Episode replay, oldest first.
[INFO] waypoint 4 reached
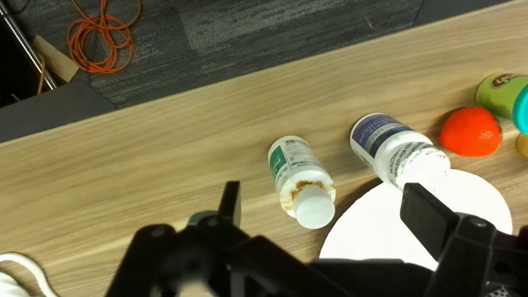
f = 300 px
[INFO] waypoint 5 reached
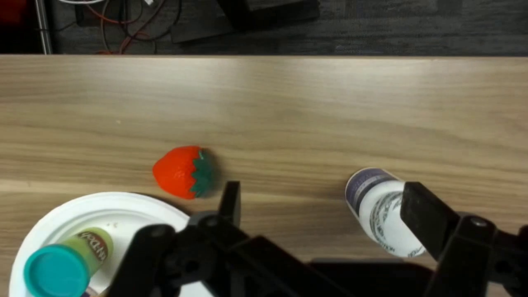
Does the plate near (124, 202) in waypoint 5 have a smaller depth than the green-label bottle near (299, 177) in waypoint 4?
no

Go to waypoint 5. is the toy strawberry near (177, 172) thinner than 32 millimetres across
no

